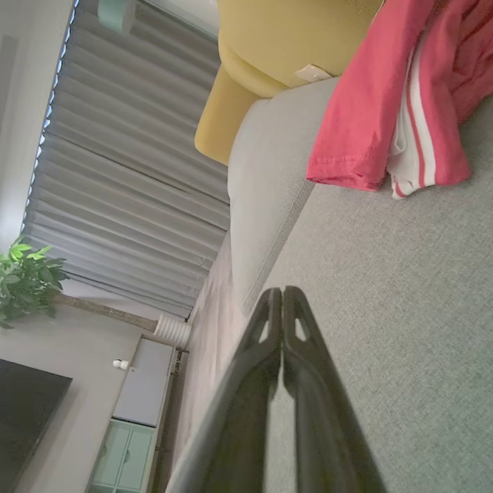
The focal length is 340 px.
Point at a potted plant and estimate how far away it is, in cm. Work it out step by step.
Pixel: (19, 278)
Edge pixels: (7, 328), (35, 248)
Size in the image = sqrt((35 - 7)^2 + (328 - 248)^2) = 85 px
True size ≈ 79.0 cm
Depth = focal length * true size / size in the image = 340 * 79.0 / 85 = 316.0 cm
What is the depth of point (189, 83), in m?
3.38
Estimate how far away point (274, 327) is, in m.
0.08
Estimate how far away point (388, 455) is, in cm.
17.5
